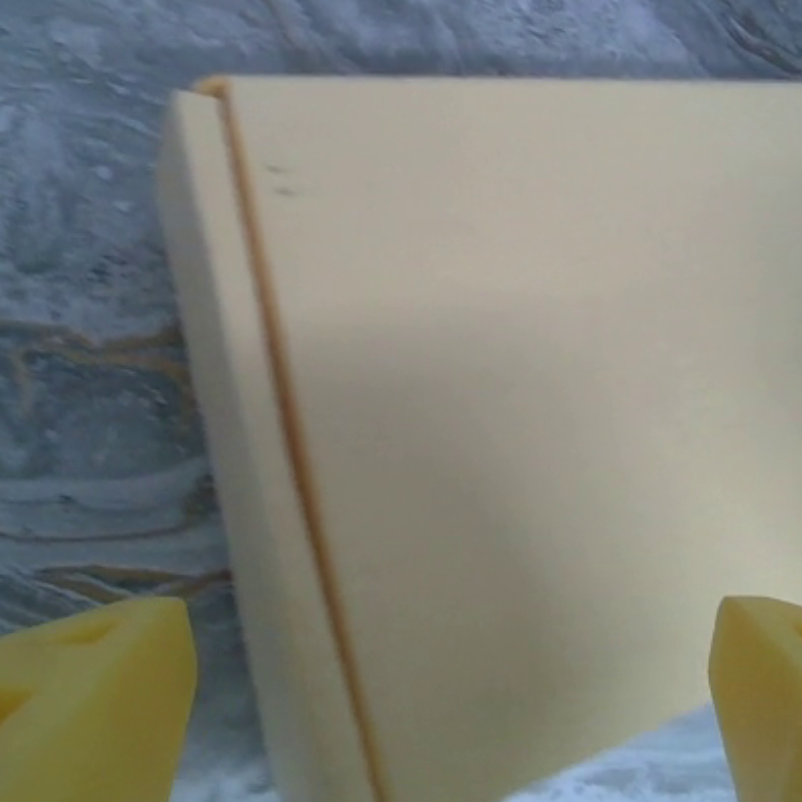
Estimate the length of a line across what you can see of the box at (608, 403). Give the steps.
True size ~ 10.1 cm
Endpoints: (545, 81), (671, 717)
Size in the image = sqrt((671 - 545)**2 + (717 - 81)**2) = 648 px
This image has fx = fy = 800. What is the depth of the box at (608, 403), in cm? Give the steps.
Distance from the camera = focal length * true size / size in the image = 800 * 10.1 / 648 = 12.5 cm
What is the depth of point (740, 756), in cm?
8.5
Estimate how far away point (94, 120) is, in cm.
14.3
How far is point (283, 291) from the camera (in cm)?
10.5
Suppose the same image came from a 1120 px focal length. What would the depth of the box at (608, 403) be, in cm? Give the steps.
Distance from the camera = focal length * true size / size in the image = 1120 * 10.1 / 648 = 17.5 cm
